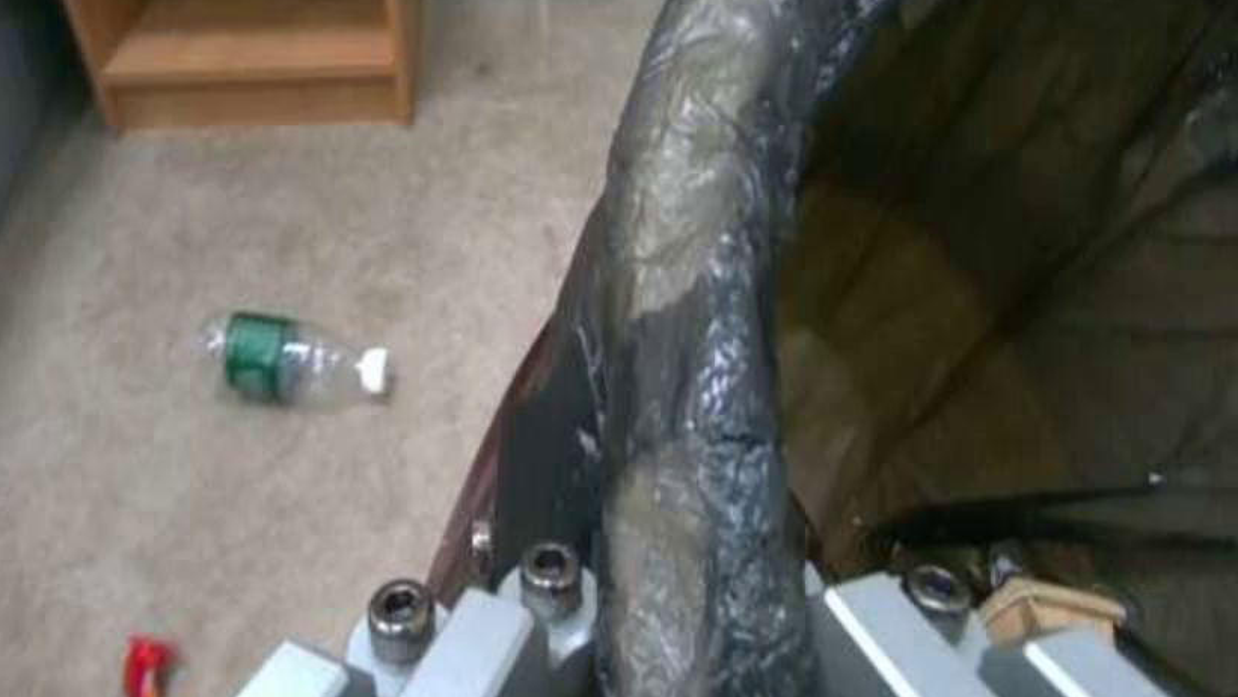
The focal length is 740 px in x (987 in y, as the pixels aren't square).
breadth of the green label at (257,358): 5.3 cm
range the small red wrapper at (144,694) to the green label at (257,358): 23.1 cm
